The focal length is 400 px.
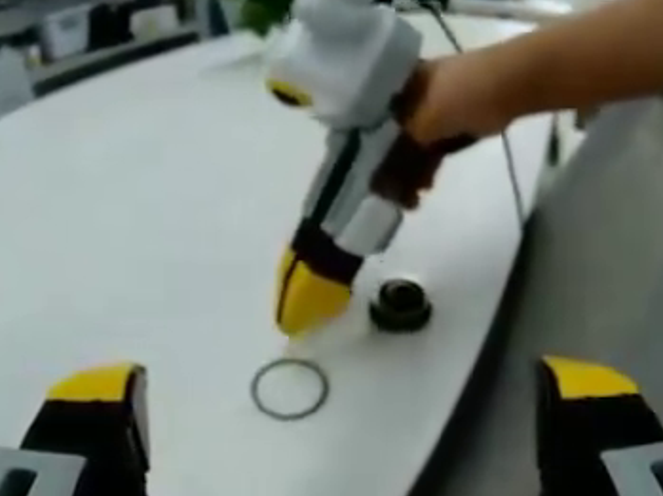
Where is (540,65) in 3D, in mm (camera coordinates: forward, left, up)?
(191, -120, 99)

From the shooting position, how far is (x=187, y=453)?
0.199m

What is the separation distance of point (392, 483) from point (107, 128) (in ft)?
2.252

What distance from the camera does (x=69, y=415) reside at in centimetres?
7.7

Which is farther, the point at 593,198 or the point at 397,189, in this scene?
the point at 593,198

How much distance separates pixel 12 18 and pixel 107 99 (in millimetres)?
1980

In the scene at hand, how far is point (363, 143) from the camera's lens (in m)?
0.207

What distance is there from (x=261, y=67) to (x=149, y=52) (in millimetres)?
2181

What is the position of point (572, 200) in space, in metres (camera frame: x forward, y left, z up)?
(0.305, -0.209, 0.034)

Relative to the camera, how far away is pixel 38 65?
1611 millimetres

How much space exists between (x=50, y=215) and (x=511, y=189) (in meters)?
0.525

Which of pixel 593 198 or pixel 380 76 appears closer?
pixel 380 76

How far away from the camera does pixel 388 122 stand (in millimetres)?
193

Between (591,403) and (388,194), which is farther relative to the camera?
(388,194)

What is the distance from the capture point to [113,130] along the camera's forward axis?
0.605 meters

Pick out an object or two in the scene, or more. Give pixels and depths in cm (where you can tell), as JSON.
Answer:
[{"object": "dark wheel", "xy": [399, 305], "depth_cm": 26.0}, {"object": "ring", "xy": [291, 386]}]

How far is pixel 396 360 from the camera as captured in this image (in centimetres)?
24.9

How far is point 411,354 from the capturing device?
9.89 inches
